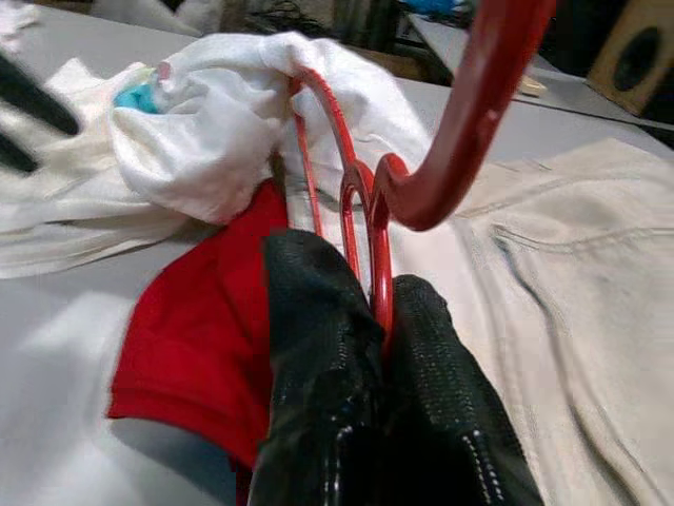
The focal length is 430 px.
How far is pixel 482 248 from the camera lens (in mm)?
223

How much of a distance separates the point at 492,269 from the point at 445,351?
0.527 feet

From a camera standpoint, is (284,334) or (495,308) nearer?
(284,334)

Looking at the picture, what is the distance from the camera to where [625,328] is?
20.7 centimetres

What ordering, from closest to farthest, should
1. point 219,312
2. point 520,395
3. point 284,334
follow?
point 284,334
point 520,395
point 219,312

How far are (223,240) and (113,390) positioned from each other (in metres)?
0.10

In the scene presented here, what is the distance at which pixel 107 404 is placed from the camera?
19.2cm

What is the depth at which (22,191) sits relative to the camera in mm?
283

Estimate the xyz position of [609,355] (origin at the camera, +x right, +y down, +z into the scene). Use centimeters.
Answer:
(12.6, 4.9, 19.6)

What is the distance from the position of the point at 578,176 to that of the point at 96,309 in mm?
319

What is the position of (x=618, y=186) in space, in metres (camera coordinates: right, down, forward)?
(0.187, -0.042, 0.281)

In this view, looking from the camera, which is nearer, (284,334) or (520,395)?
(284,334)

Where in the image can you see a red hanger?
[476, 100]

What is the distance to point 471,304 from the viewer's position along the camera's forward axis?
190 millimetres

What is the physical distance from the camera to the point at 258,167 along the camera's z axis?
0.831 feet

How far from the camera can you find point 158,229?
10.95 inches

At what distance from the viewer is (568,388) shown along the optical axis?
0.592ft

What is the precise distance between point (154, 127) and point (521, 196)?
240 millimetres
